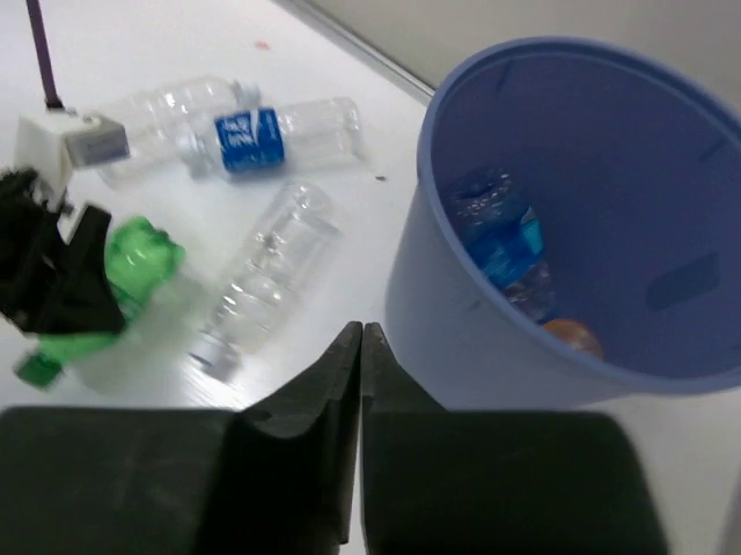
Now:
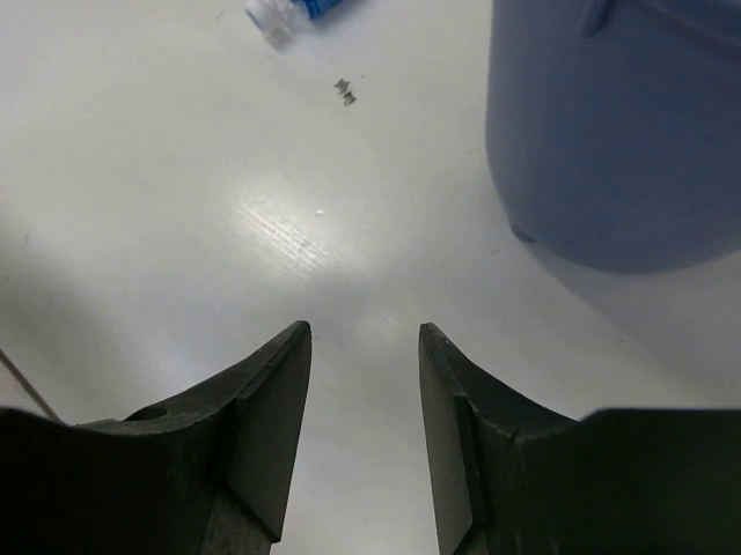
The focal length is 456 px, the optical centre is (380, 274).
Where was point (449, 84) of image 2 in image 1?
[356, 253]
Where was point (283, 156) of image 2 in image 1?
[209, 298]
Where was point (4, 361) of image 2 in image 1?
out of view
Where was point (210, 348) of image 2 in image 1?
hidden
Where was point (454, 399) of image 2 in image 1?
on the gripper
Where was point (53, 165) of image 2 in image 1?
out of view
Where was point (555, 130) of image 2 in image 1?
[444, 341]
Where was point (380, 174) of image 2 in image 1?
[295, 322]
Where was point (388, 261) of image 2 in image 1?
hidden
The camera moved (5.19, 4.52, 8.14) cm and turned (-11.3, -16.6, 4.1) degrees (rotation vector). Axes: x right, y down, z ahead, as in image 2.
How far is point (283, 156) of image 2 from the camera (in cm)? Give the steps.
Same point in image 1: (209, 298)
Lens distortion: small
With the camera's turn undone = (209, 298) rotated by (11.3, 16.6, -4.1) degrees = (347, 215)
Parallax in x = 347 - 283 = 64 px
Pixels from centre = 347 - 380 = -33 px
Depth = (focal length * move right - pixels from centre * move ahead) / parallax = (456 * 5.19 - (-33) * 8.14) / 64 = (2366.64 - (-268.62)) / 64 = 2635.26 / 64 = 41.2 cm
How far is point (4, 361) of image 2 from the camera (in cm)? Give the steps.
Same point in image 1: out of view, so can't triangulate
Depth: about 40.1 cm
